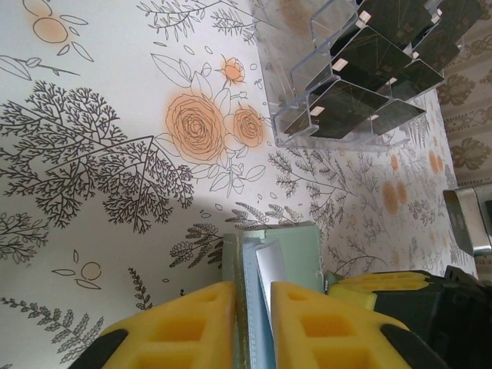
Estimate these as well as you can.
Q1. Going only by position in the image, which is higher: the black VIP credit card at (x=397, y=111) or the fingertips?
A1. the black VIP credit card at (x=397, y=111)

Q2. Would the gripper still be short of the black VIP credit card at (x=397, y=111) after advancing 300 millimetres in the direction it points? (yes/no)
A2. no

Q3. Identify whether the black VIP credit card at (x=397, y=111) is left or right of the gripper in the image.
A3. right

